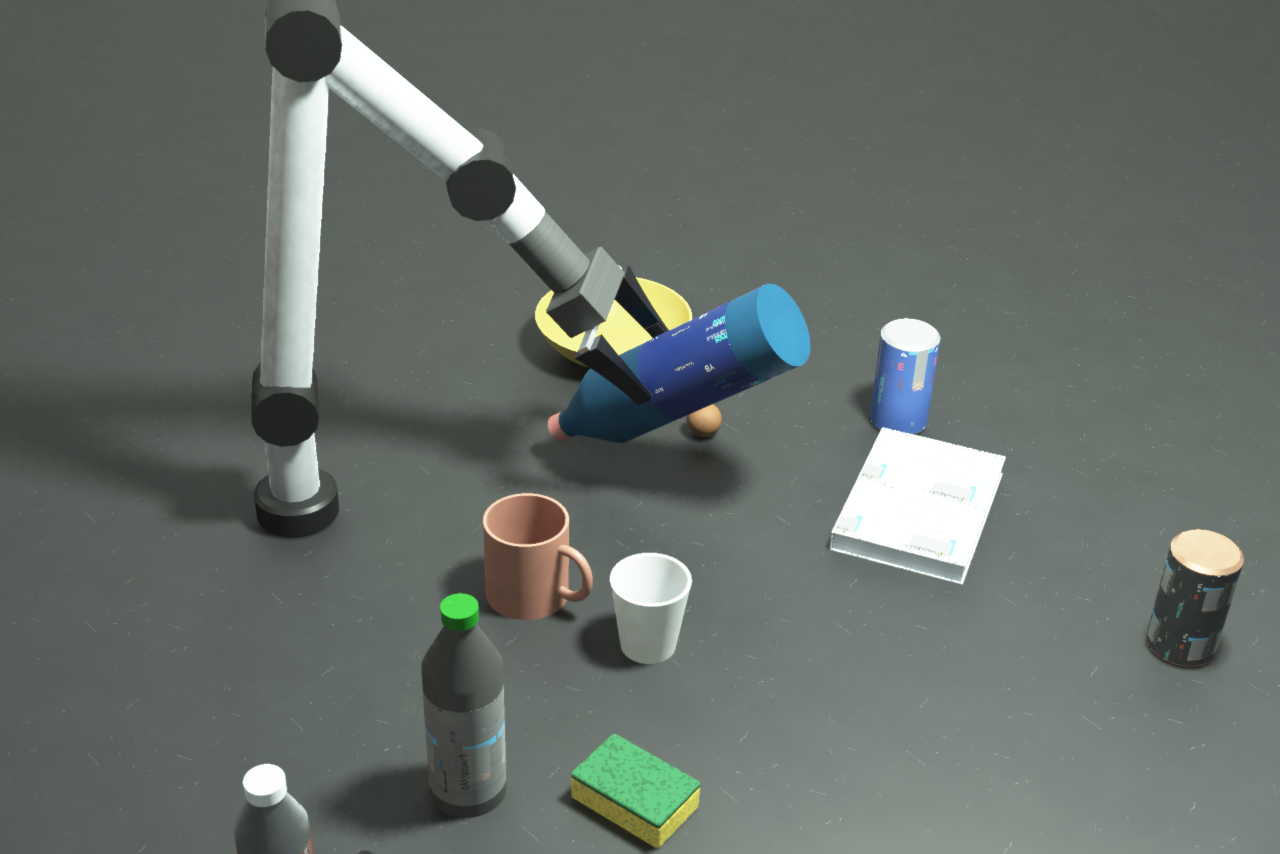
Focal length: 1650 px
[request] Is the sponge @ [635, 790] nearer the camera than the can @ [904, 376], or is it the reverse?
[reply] The sponge.
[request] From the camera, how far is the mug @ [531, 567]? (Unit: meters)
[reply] 1.57 m.
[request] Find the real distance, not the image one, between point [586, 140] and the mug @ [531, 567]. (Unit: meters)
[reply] 1.09 m.
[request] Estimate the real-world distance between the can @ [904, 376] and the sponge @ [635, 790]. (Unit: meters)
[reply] 0.64 m.
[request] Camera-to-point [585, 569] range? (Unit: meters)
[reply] 1.57 m.
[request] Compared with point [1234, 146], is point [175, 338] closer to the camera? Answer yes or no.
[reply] Yes.
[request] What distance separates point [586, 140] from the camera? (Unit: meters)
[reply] 2.50 m.
